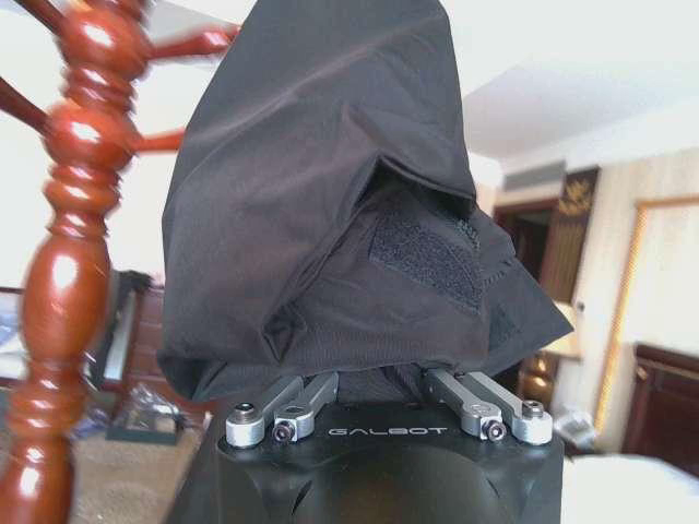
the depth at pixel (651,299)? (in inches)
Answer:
90.2 inches
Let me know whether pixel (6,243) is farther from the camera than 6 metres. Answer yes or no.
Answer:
no
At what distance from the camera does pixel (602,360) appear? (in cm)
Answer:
250.3 centimetres
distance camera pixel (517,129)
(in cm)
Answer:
314.2 centimetres
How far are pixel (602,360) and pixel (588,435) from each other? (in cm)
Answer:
46.3 centimetres
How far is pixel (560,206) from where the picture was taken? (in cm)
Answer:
309.1 centimetres
